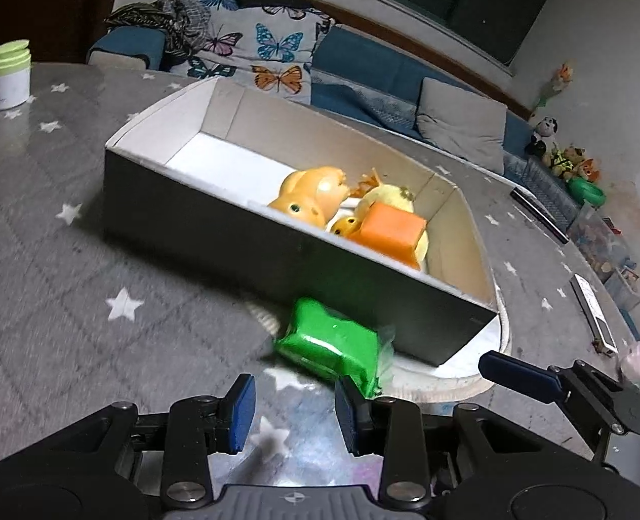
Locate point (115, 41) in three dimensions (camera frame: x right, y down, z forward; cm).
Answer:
(-64.6, -73.5, 94.3)

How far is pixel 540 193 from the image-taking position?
2.10 metres

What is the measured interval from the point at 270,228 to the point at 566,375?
19.3cm

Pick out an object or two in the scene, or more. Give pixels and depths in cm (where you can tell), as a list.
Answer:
- green packet [329,344]: 21.5 cm
- green lid [7,57]
- orange packet [390,230]: 26.0 cm
- orange toy animal [309,189]: 28.3 cm
- grey box [202,221]: 21.6 cm

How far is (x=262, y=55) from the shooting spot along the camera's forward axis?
139.3 cm

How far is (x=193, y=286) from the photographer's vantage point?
0.24m

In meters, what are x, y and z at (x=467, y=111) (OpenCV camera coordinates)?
(0.836, -0.850, 1.905)

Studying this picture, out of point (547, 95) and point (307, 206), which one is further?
point (547, 95)

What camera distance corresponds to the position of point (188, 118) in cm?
31.9

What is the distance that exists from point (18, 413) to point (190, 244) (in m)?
0.15

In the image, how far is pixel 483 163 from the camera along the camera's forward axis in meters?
1.96

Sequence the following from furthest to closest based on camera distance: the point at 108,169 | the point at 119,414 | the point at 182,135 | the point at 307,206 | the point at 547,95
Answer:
the point at 547,95 > the point at 182,135 > the point at 307,206 > the point at 108,169 > the point at 119,414

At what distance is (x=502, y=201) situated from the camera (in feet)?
2.13

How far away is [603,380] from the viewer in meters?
0.17

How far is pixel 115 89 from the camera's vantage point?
40.5cm

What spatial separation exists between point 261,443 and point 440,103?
81.76 inches

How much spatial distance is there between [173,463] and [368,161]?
353 mm

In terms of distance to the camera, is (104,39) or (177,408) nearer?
(177,408)
